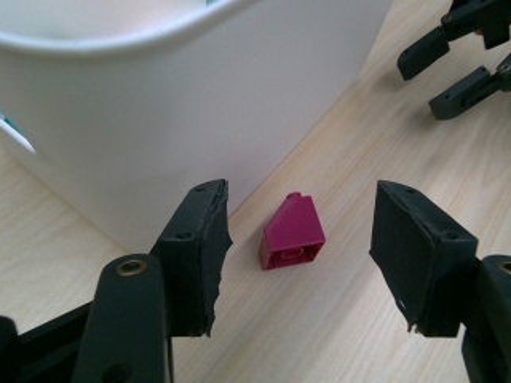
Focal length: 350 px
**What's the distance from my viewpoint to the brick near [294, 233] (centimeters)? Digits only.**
18.4

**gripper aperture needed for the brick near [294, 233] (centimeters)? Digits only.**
3.1

